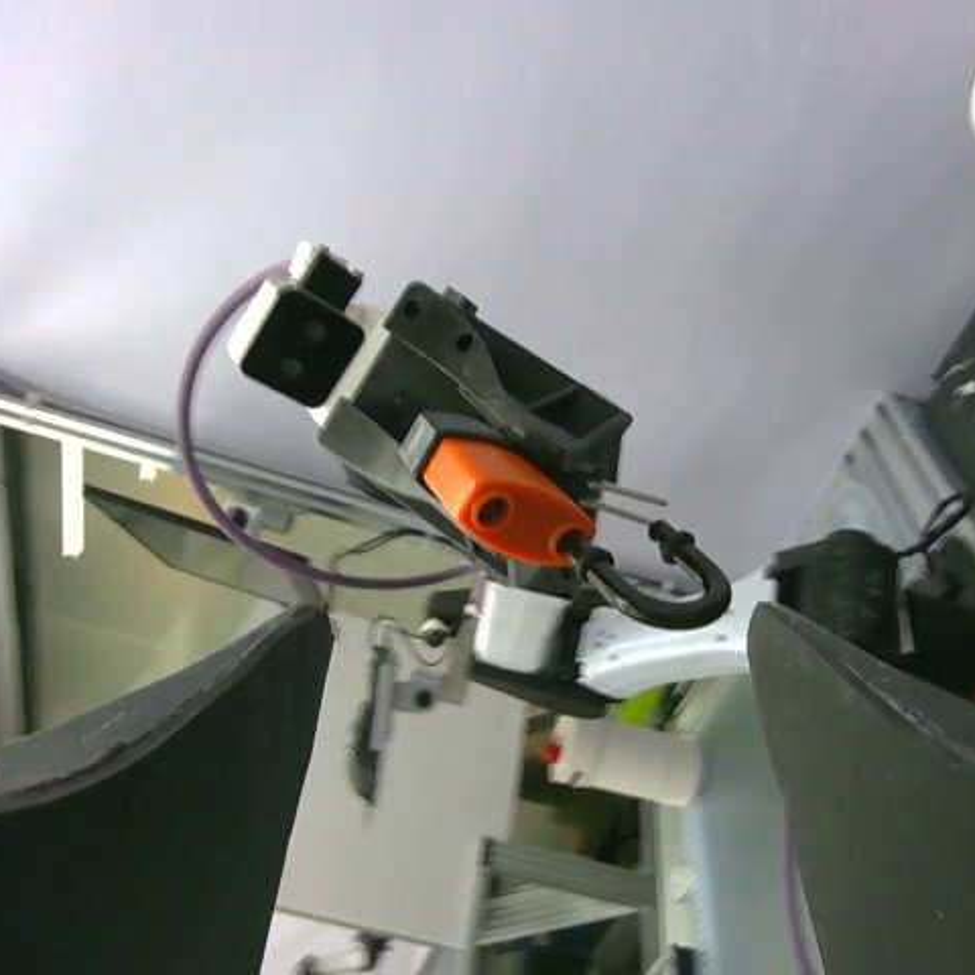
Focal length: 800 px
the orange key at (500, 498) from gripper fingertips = 5 centimeters
